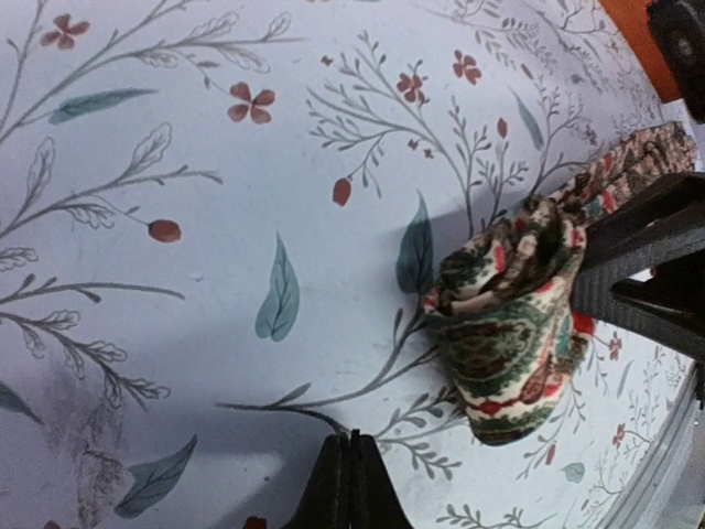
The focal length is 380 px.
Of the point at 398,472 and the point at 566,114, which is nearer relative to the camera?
the point at 398,472

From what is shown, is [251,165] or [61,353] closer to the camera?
[61,353]

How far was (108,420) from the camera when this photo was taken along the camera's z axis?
7.2 cm

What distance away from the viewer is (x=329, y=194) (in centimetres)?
10.4

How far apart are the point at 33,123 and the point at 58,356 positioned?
0.193ft

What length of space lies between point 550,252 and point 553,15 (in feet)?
0.641

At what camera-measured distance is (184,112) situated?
87 mm

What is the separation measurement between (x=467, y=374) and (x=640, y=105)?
0.322m

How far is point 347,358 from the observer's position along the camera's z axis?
0.332ft

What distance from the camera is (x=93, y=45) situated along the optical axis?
76 mm

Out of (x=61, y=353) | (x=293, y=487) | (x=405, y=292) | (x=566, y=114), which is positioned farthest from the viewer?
(x=566, y=114)

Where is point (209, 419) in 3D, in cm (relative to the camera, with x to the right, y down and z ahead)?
(-3.5, 4.0, 8.3)

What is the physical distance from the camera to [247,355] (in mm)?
89

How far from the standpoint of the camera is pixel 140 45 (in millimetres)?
82

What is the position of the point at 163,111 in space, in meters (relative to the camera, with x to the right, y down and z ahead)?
(-0.048, -0.038, 0.085)

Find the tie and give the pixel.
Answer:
(509, 331)

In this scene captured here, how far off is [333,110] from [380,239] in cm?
4.1

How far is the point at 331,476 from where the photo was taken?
2.77 inches
